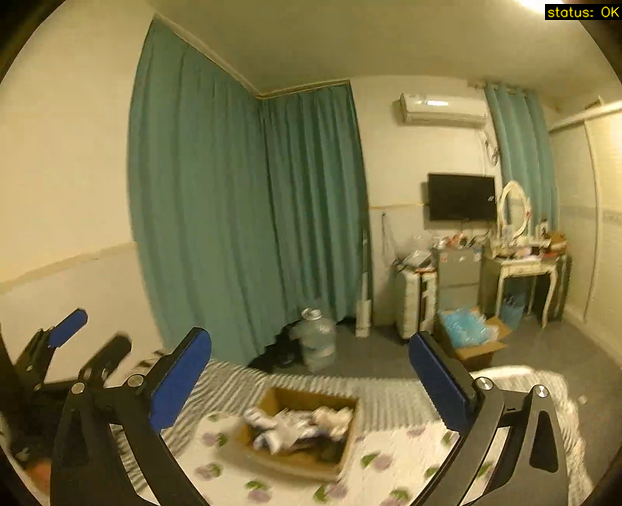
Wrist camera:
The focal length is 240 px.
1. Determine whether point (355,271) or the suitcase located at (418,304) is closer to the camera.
Of point (355,271) and the suitcase located at (418,304), the lower depth value goes to the suitcase located at (418,304).
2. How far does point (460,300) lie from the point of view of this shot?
Point (460,300) has a depth from the camera of 1.68 m.
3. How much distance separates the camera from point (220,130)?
The estimated depth of point (220,130) from the camera is 1.42 m.
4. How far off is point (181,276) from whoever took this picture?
The image puts point (181,276) at a depth of 1.09 m.
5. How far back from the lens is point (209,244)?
The distance from the camera to point (209,244) is 1.34 m.
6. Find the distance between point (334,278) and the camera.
From the lens, point (334,278) is about 2.30 m away.
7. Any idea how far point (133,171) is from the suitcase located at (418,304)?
The direct distance between point (133,171) and the suitcase located at (418,304) works out to 2.02 m.
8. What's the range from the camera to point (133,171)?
The z-distance from the camera to point (133,171) is 0.77 m.
